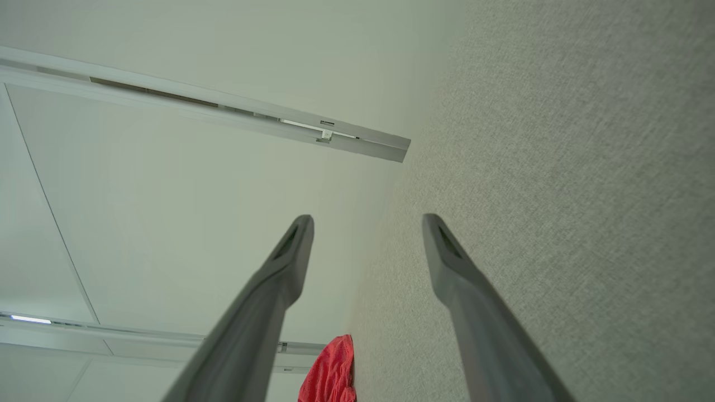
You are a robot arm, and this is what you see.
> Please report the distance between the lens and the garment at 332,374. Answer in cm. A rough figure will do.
The garment at 332,374 sits about 49 centimetres away.
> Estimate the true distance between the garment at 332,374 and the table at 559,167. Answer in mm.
That's roughly 491 millimetres.
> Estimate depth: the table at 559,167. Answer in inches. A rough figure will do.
6 inches or so.
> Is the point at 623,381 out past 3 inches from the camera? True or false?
true
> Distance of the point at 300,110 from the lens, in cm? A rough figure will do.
Depth: 70 centimetres.
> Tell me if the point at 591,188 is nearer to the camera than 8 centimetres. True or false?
false
